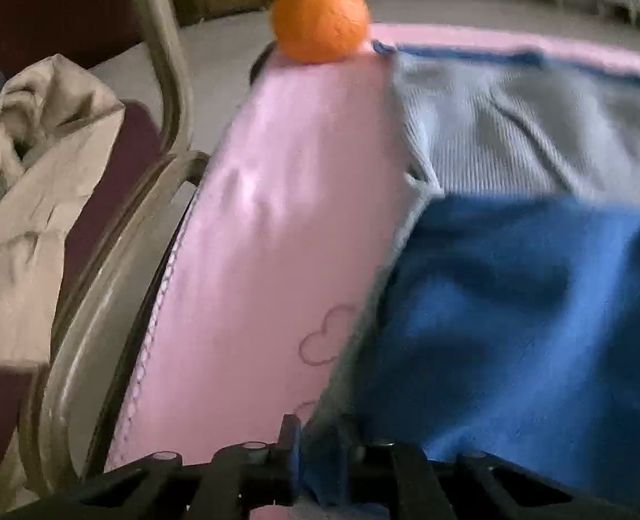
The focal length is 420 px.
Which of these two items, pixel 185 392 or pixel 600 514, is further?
pixel 185 392

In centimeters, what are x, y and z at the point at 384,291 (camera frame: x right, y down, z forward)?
(3.4, 1.6, 21.7)

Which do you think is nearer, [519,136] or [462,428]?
[462,428]

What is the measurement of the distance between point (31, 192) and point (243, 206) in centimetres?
16.0

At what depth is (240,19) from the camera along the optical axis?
1.89 m

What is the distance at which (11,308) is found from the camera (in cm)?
19.6

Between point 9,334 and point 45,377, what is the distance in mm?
33

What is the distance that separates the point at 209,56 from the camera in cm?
162.6

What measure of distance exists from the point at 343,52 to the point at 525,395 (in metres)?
0.34

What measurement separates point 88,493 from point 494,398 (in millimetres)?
149

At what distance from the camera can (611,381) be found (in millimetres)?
161

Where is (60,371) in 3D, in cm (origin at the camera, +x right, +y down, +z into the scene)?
(-14.9, 5.8, 19.9)

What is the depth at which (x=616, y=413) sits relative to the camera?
0.494ft

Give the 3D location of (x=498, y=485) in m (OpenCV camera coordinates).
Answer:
(0.037, 0.045, 0.071)

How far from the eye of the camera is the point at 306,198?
11.14 inches

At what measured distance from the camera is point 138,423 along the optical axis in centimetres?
19.7

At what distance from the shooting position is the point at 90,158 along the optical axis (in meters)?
0.27

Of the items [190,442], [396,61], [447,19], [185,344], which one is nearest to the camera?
[190,442]

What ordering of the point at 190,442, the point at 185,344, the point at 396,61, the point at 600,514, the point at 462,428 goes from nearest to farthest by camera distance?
the point at 600,514 → the point at 462,428 → the point at 190,442 → the point at 185,344 → the point at 396,61

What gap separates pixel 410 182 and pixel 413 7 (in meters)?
1.80

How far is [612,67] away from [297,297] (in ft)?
1.51

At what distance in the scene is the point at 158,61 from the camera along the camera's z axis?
32.7 centimetres

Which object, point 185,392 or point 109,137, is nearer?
point 185,392
